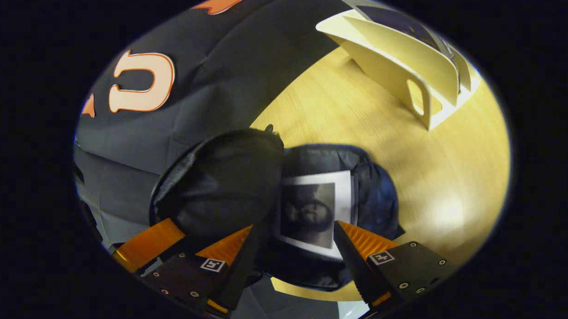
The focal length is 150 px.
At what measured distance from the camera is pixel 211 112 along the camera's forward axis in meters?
0.489

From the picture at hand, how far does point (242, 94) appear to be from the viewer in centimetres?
47.5

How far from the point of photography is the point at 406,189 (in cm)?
17.9

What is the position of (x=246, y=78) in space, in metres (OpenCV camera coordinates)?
(-0.125, -0.307, 0.407)

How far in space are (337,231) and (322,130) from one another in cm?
28.4

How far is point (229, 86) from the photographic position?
415mm

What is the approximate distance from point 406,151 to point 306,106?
1.034 ft

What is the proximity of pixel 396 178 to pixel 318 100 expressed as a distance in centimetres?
30.9

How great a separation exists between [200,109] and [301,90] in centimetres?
37.0

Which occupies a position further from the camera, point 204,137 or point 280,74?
point 204,137

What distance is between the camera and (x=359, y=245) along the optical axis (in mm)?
83

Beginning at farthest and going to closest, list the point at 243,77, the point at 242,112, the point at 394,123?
the point at 242,112
the point at 243,77
the point at 394,123

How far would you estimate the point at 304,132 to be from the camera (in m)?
0.400

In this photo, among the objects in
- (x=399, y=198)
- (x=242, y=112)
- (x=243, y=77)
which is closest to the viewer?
(x=399, y=198)

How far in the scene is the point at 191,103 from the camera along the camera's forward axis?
0.410 metres

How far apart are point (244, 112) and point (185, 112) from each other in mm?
246

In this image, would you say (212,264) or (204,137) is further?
(204,137)

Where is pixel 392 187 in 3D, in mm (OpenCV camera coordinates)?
(174, 49, 185)

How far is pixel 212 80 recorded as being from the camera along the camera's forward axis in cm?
36.4

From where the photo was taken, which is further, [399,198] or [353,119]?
[353,119]

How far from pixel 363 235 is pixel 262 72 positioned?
525 millimetres

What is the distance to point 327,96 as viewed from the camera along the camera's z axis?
0.359 metres

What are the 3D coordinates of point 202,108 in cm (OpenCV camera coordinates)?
(-30.1, -21.4, 45.4)
